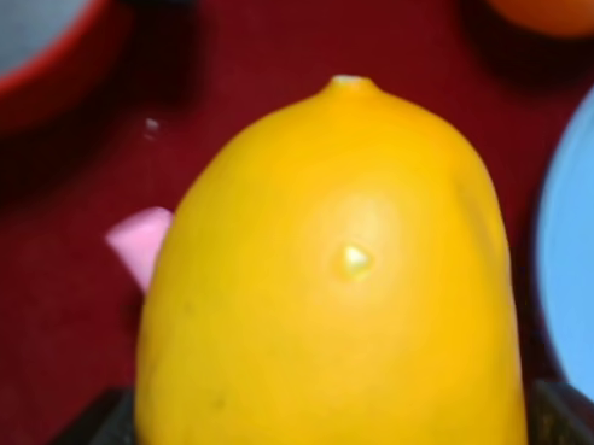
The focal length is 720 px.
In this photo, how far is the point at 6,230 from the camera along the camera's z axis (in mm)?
287

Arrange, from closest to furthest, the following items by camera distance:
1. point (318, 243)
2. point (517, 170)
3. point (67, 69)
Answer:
point (318, 243), point (67, 69), point (517, 170)

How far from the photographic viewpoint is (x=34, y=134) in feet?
0.954

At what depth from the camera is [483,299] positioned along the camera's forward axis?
94 millimetres

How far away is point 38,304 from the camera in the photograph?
287 mm

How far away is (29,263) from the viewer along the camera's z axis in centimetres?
28.7

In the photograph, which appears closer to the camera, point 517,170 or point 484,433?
point 484,433

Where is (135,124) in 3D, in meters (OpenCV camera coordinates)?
(-0.065, -0.039, 0.297)

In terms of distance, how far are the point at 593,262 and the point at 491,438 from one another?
0.239 metres

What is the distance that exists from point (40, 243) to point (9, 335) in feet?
0.124

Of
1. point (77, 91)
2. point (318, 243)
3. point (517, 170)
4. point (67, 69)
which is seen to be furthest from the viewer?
point (517, 170)

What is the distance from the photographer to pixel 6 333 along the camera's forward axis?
28.4 cm

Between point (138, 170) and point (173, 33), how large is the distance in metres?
0.058

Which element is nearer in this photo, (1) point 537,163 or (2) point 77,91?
(2) point 77,91

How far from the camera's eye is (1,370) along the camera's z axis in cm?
28.3

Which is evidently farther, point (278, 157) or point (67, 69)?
point (67, 69)

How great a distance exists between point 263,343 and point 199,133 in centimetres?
22.2

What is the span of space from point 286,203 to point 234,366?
0.021 meters

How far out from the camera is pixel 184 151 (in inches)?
11.76

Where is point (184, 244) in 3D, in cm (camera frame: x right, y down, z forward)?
(-1.5, 0.3, 10.0)

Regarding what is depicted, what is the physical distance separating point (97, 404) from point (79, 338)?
185mm

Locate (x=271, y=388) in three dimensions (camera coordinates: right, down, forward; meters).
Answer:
(-0.003, 0.020, 0.087)

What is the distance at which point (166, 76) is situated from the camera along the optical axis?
0.984 ft
